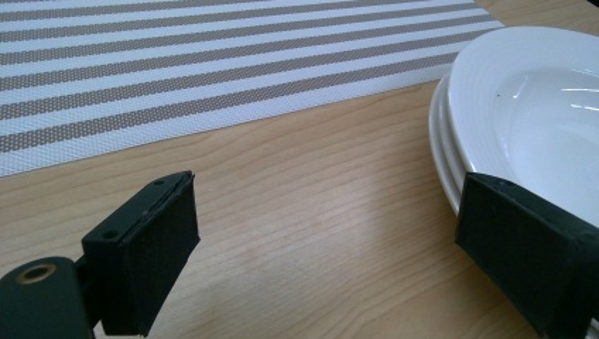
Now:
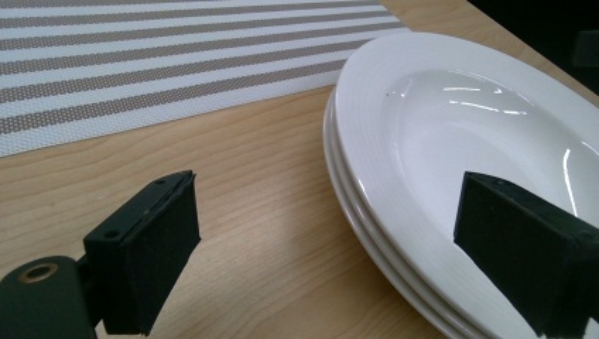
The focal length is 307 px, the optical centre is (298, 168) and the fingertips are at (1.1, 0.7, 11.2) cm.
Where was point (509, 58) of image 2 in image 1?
out of view
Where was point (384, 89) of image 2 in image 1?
[498, 86]
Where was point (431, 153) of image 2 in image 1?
[544, 159]
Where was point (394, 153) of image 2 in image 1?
[509, 157]
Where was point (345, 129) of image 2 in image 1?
[460, 125]
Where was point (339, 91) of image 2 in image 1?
[452, 85]
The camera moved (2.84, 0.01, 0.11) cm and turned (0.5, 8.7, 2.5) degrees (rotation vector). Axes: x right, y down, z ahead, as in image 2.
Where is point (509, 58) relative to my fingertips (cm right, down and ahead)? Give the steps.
Same point in image 1: out of view, so can't triangulate
Estimated depth ≈ 22.5 cm
Right of the camera ≈ 15.7 cm
Down from the camera ≈ -8.2 cm
From the fingertips = (right, down, depth) - fingertips = (15.7, -8.2, 22.5) - (1.1, 0.7, 11.2) = (14.6, -8.9, 11.3) cm
Between the fingers? no
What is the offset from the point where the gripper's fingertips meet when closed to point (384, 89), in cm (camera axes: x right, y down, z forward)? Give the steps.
Same point in image 1: (498, 86)
Lens distortion: small
Without the rotation = (498, 86) rotated by (-0.5, -8.7, -2.5) degrees = (434, 88)
Disparity in x = 434 - 384 = 50 px
Pixels from centre = 434 - 298 = 136 px
Depth = (focal length × move right - pixels from centre × move ahead) / disparity = (307 × 2.84 - 136 × 0.11) / 50 = (871.88 - 14.96) / 50 = 856.92 / 50 = 17.1 cm
Right of the camera = (x - centre x) × depth / focal length = (384 - 298) × 17.1 / 307 = 4.8 cm
Down from the camera = (y - centre y) × depth / focal length = (89 - 168) × 17.1 / 307 = -4.4 cm
From the fingertips = (right, down, depth) - fingertips = (4.8, -4.4, 17.1) - (1.1, 0.7, 11.2) = (3.7, -5.1, 5.9) cm
Between the fingers? no
